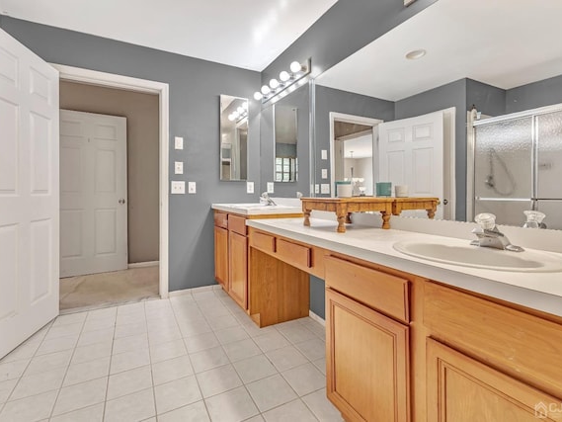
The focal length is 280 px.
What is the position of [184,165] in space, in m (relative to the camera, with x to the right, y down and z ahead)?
(-0.93, -0.44, 2.67)

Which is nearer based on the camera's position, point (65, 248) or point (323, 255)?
point (323, 255)

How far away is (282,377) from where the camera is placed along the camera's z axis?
57.9 inches

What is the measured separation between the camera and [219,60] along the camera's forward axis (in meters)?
2.77

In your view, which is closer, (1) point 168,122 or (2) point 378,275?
(2) point 378,275

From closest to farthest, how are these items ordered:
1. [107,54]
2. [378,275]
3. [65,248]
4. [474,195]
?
[378,275]
[474,195]
[107,54]
[65,248]

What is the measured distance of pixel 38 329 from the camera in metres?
1.93

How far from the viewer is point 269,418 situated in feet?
3.93

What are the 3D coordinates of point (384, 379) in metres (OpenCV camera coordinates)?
(0.33, 0.54, 0.91)

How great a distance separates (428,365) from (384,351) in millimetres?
150

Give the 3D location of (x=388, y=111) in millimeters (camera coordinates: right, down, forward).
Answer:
(588, -547, 1547)

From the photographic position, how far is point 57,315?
7.18 feet

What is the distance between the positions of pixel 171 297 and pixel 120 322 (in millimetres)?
554

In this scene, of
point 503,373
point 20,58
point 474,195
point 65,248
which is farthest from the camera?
point 65,248

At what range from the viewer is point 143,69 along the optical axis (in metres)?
2.52

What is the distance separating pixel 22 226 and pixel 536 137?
2727 millimetres

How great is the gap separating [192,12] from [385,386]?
2.50m

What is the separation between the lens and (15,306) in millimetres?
1729

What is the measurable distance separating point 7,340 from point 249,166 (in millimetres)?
2265

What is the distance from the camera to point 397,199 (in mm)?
1386

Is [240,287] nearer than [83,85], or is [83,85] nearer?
[240,287]

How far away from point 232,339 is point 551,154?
184 centimetres

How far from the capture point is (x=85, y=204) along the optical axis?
338 cm
